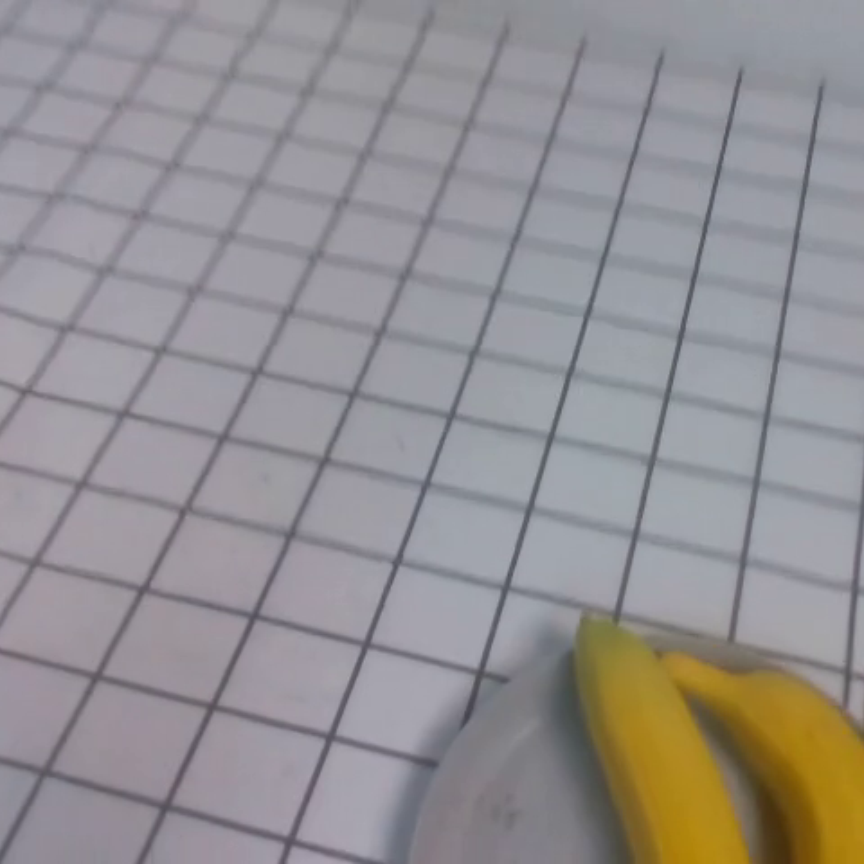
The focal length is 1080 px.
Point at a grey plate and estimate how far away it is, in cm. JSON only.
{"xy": [515, 796], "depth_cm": 39.7}
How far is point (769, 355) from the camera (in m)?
0.525
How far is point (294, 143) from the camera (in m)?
0.598
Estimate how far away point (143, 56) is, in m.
0.632
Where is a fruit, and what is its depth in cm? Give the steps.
Location: (668, 792)
Opposite edges: (601, 762), (698, 729)
Apparent span = √((698 − 601)² + (762 − 729)²) = 102 px
Actual span ≈ 3.6 cm
Depth = focal length × actual span ÷ apparent span = 1080 × 3.6 ÷ 102 = 38.1 cm
